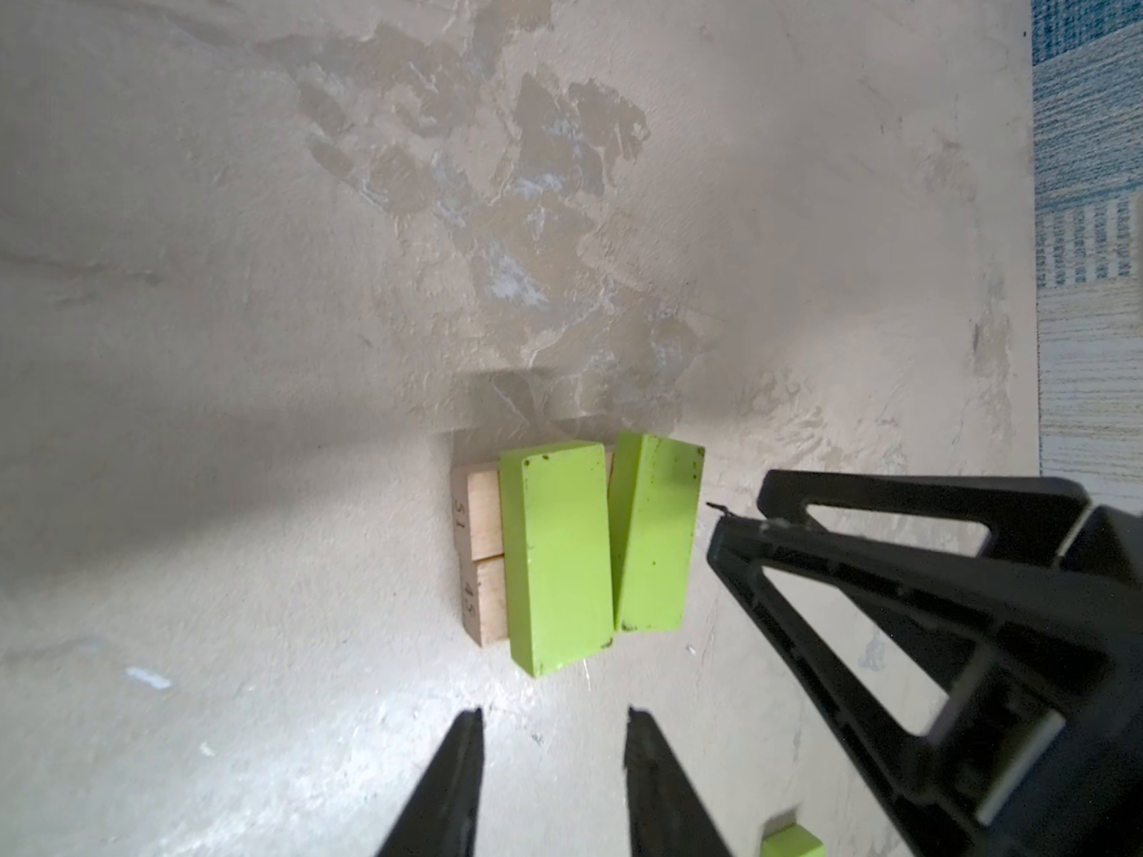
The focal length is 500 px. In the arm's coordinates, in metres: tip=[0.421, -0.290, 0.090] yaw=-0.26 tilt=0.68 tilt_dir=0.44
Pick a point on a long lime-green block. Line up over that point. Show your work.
Long lime-green block: at (551, 478)
Going straight down, the gripper lands at: (428, 576)
Error right in the image ≈ 0.027 m
Error up in the image ≈ 0.030 m
Image right, in the arm's axes = (cos(yaw), sin(yaw)) = (cos(-0.26), sin(-0.26)) = (0.966, -0.257)
Image up, in the arm's axes = (-sin(yaw), cos(yaw)) = (0.257, 0.966)
Move = error right · image right + error up · image up = 0.027 · (0.966, -0.257) + 0.030 · (0.257, 0.966) = (0.034, 0.022) m
Target = tip + move = (0.421, -0.290) + (0.034, 0.022) = (0.455, -0.268) m
Distance to move = √(0.034² + 0.022²) = 0.040 m
Already lined up (within 0.02 m)? 0.040 ≥ 0.02, so no
